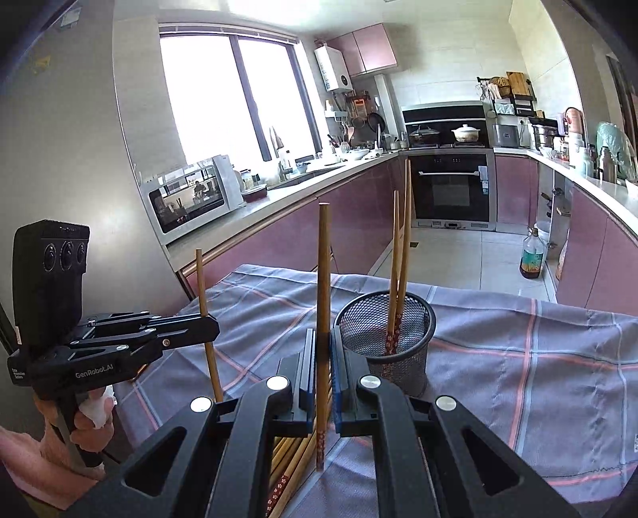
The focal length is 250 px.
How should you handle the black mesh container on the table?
Grip it gently and keep it upright
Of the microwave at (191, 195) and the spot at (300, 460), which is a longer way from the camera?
The microwave at (191, 195)
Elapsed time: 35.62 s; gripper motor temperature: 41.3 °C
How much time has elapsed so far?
35.62 s have elapsed so far.
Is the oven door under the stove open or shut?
Shut
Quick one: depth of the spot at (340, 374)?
About 8.3 cm
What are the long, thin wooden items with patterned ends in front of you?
They are wooden chopsticks.
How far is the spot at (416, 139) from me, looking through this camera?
About 204.2 cm
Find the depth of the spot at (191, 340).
About 14.5 cm
